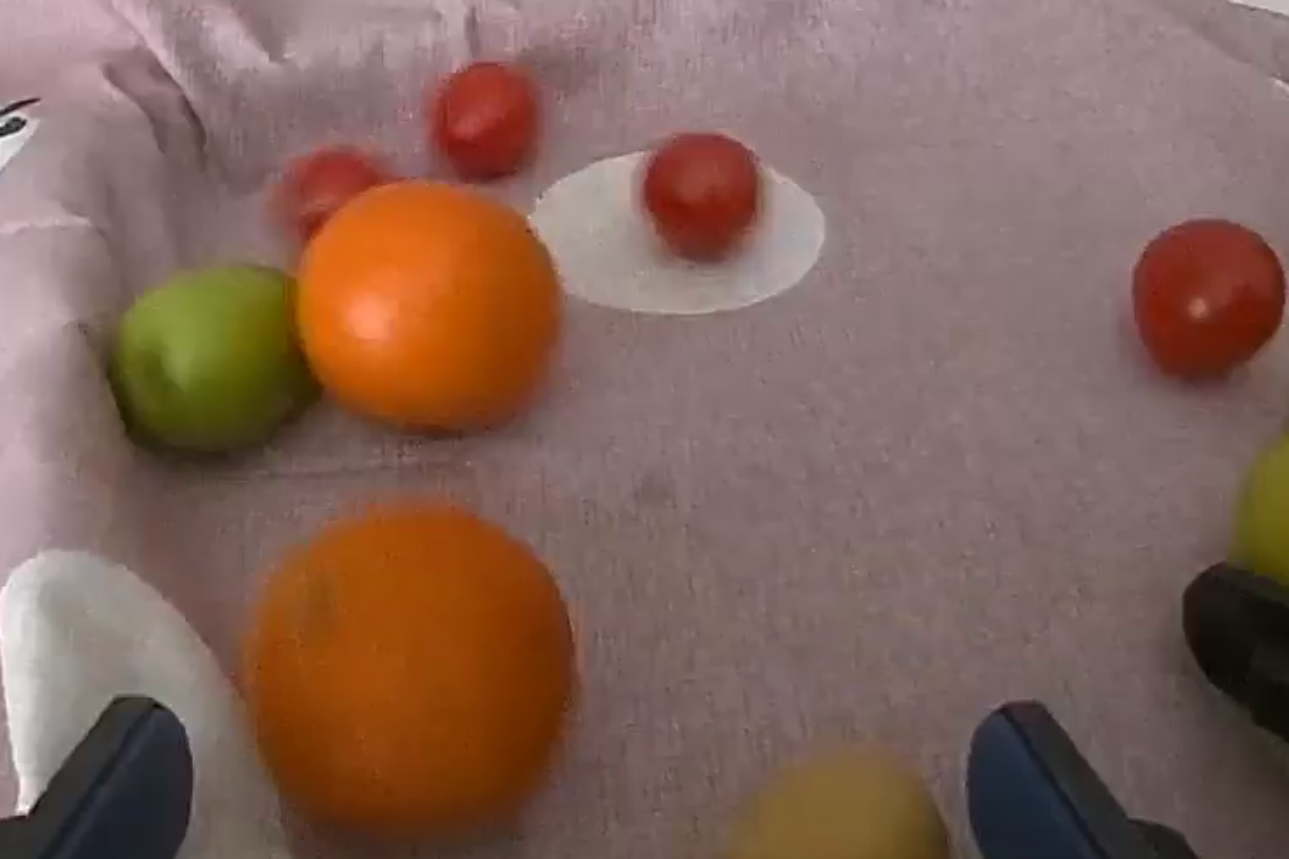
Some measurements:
If someone pokes the left side of the green apple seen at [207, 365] from the camera's perspective, does it slide closer or farther with respect to the orange seen at [410, 662]?
closer
Stitching this image onto the left end of a panorama, would the green apple sit nearer the stitch line than the far edge?
no
If the image is read out row by row starting from the top, is the green apple reached before the orange seen at [410, 662]?
yes
If the photo were mistakenly rotated 180 degrees and then flipped left-to-right, which side of centre would the orange seen at [410, 662] be on, left or right?
left
In a camera coordinate system whose z axis points into the scene, would the green apple sit at a higher z than the orange seen at [410, 662]?
yes
